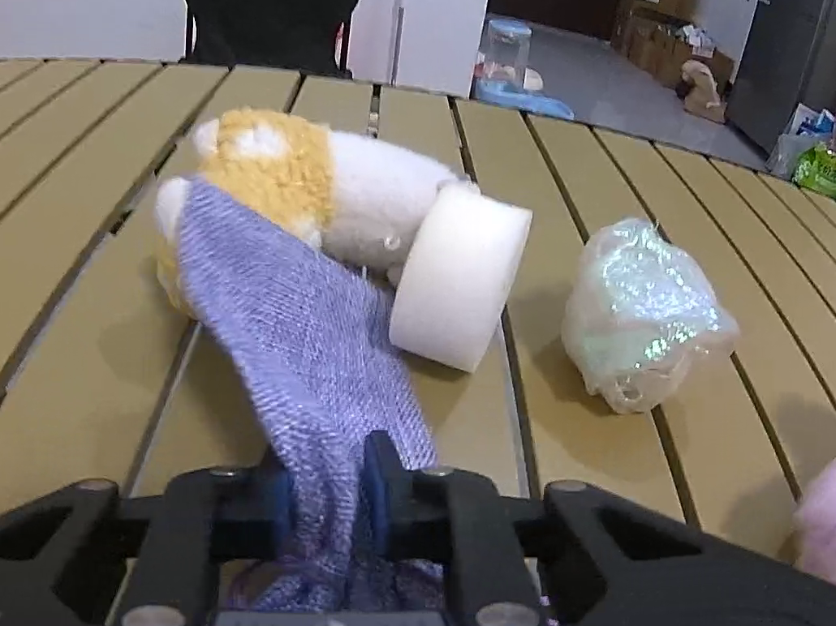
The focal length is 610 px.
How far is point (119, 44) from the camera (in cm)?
159.1
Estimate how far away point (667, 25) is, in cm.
309.7
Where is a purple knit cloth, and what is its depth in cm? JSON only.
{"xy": [329, 400], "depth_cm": 14.0}
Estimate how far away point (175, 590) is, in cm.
6.4
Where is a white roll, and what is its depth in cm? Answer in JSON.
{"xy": [459, 272], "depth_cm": 18.1}
